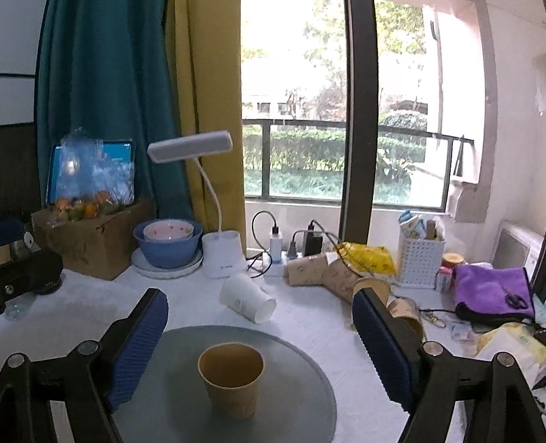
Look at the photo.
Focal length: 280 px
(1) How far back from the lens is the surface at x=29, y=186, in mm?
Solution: 517
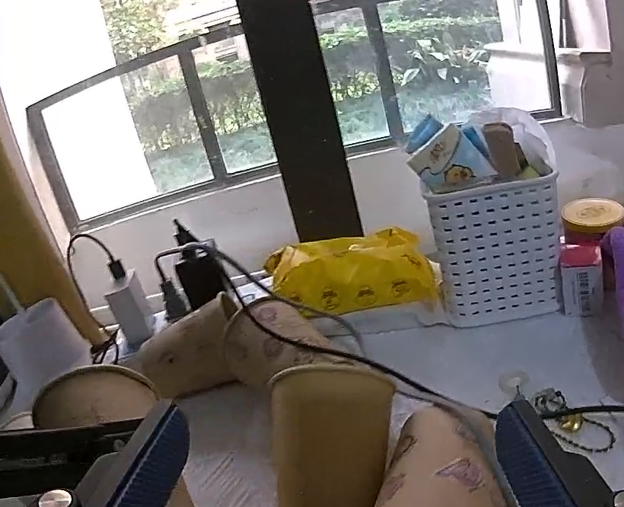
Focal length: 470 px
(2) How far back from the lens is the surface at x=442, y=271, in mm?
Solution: 348
